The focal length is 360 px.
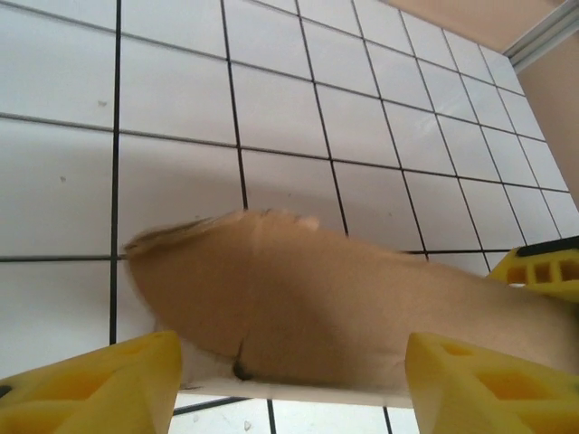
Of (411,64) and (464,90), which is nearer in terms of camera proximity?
(411,64)

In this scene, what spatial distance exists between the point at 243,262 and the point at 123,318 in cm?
15.9

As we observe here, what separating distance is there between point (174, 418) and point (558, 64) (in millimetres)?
868

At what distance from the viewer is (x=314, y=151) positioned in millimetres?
360

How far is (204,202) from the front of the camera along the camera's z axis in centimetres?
28.4

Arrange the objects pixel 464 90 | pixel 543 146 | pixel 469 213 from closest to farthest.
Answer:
pixel 469 213 < pixel 464 90 < pixel 543 146

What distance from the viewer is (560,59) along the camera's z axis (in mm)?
685

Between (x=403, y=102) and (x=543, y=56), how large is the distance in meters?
0.466

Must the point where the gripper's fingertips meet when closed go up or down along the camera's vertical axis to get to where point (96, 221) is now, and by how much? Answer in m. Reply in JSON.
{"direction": "up", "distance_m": 0.032}

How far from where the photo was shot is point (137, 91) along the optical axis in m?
0.293

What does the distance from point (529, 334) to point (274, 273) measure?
119 millimetres

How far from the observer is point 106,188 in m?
0.253

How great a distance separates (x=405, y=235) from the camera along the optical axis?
14.78 inches

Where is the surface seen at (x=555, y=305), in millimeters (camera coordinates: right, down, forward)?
(125, 40, 166)

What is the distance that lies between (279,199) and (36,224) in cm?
17.9

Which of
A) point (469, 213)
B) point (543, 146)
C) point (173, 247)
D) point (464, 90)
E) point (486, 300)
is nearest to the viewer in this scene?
point (173, 247)

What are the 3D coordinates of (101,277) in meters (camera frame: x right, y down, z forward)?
(-0.120, 0.038, 0.230)

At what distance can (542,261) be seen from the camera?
0.179 m

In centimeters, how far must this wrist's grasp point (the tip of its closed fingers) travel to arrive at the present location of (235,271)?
2.8

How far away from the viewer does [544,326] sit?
6.15 inches

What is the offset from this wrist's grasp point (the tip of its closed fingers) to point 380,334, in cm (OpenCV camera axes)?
(3.0, 0.5, 2.5)

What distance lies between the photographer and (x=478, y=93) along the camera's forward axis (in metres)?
0.580

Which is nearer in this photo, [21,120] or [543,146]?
[21,120]

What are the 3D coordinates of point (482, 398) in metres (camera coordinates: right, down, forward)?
(0.034, 0.031, 0.062)

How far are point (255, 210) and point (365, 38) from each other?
1.079ft

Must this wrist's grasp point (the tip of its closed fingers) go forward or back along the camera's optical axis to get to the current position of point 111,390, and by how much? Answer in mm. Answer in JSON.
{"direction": "back", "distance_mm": 30}

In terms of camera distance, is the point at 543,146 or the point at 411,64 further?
the point at 543,146
